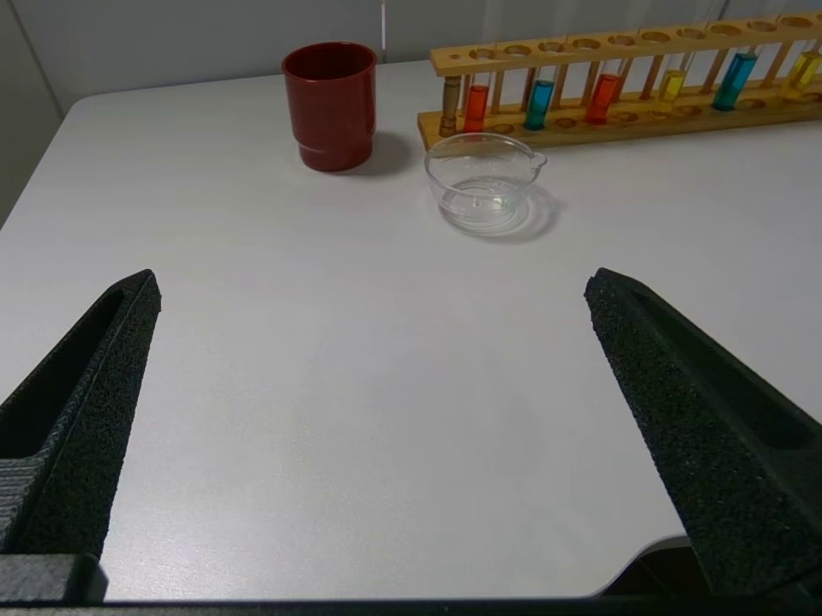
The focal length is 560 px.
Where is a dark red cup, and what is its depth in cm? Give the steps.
Position in the image: (328, 133)
Edges: (329, 42), (329, 170)
Size in the image = 170 - 42 = 128 px
Actual size ≈ 11.4 cm
Depth = focal length · actual size / size in the image = 560 · 11.4 / 128 = 49.9 cm
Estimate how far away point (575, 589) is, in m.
0.250
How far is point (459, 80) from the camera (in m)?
0.465
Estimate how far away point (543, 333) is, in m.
0.355
